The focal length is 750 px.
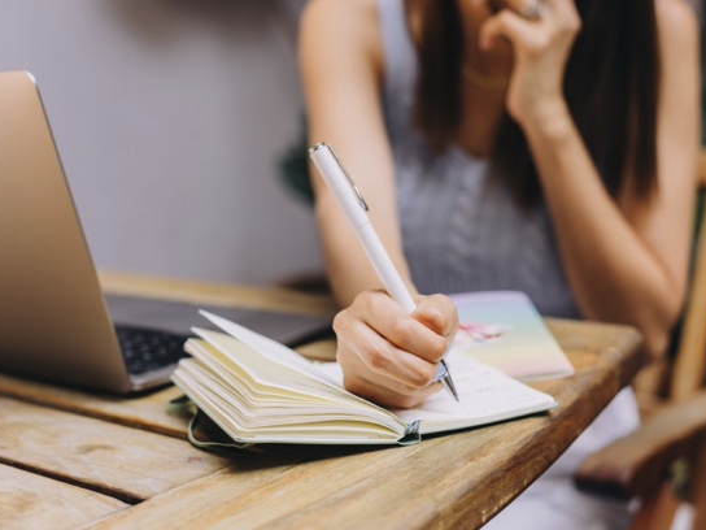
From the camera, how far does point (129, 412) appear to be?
555mm

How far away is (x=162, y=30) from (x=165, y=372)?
161 cm

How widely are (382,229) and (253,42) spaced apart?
166 cm

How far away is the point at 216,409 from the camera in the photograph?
0.47 metres

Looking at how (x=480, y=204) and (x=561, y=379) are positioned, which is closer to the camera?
(x=561, y=379)

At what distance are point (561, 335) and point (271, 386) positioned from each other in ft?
1.21

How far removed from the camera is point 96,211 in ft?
6.09

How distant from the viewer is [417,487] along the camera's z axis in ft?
1.24

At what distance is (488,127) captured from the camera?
3.65 feet

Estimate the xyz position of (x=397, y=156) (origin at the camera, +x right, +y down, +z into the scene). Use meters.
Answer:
(0.07, -0.17, 1.14)

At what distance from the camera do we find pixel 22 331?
0.59 metres

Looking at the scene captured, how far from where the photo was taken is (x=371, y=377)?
46 centimetres

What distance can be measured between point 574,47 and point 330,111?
1.16ft

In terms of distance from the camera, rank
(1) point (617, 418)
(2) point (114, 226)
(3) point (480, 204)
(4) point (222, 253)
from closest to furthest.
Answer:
(1) point (617, 418), (3) point (480, 204), (2) point (114, 226), (4) point (222, 253)

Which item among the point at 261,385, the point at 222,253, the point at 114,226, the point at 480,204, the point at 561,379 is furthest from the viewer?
the point at 222,253

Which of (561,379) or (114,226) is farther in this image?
(114,226)

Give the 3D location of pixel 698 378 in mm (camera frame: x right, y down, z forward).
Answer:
(558, 183, 1196)

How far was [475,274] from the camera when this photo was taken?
111 centimetres

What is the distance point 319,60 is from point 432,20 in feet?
0.57

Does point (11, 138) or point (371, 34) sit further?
point (371, 34)

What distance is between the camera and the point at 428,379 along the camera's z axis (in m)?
0.44

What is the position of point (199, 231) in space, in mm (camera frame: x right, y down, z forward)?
(-448, -96, 2191)

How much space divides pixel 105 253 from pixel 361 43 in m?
1.07
